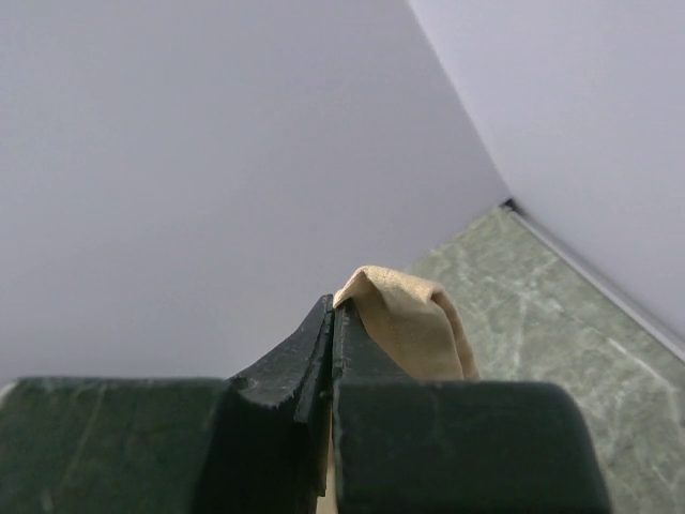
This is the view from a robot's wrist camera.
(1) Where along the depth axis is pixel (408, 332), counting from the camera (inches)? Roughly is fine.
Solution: about 6 in
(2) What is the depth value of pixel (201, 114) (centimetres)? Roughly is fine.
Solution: about 69 cm
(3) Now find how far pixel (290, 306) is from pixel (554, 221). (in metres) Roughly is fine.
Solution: about 0.56 m
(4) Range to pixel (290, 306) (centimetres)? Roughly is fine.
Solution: about 93 cm
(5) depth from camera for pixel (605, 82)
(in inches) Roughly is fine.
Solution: about 15 in
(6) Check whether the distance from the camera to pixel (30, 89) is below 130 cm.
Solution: yes
